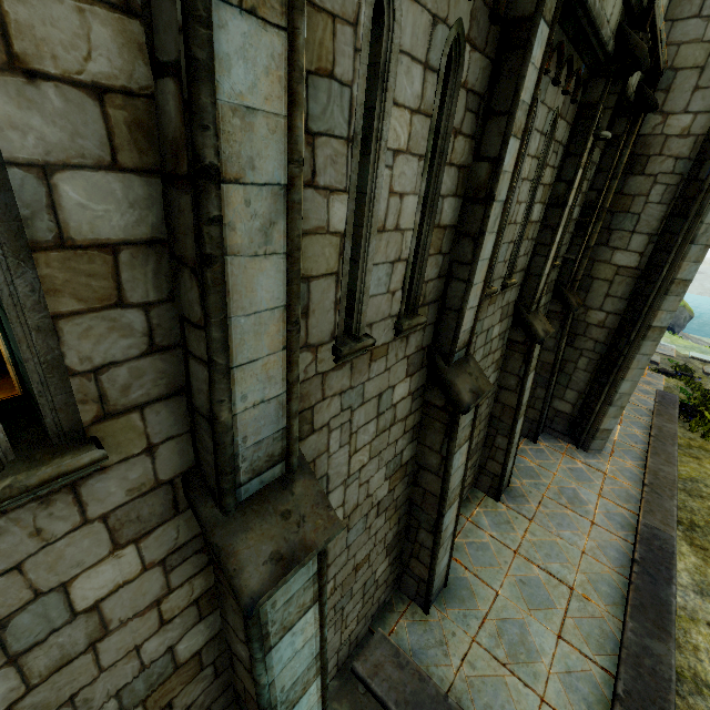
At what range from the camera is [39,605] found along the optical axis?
190 cm

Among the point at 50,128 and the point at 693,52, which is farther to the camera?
the point at 693,52

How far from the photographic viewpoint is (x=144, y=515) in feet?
7.28

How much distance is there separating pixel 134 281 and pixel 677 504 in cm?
1264

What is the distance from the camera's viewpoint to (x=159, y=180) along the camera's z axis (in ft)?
5.37

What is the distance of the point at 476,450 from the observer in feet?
27.0

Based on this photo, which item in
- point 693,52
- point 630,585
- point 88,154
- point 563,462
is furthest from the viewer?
point 563,462

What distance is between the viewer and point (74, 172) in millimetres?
1407

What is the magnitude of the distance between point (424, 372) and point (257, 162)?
3581 millimetres

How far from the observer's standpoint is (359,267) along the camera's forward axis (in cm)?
305

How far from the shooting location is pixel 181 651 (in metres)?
2.81

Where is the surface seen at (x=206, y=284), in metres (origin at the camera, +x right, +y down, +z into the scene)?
(-0.70, -0.33, 1.69)

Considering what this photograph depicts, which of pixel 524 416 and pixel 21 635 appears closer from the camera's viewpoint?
pixel 21 635

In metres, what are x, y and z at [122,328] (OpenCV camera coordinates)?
(-1.15, -0.13, 1.75)

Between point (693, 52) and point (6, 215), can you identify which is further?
point (693, 52)

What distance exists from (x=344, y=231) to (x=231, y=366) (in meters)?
1.38

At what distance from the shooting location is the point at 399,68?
2.53m

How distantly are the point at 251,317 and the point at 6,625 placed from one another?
78.2 inches

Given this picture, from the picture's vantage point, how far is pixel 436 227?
12.2 feet

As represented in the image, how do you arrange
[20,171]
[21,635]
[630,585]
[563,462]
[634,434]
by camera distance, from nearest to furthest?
1. [20,171]
2. [21,635]
3. [630,585]
4. [563,462]
5. [634,434]

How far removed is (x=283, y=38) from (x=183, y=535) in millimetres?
2952

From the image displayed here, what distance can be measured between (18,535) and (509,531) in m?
8.68

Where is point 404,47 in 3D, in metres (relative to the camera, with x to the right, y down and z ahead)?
(0.35, -2.16, 2.49)
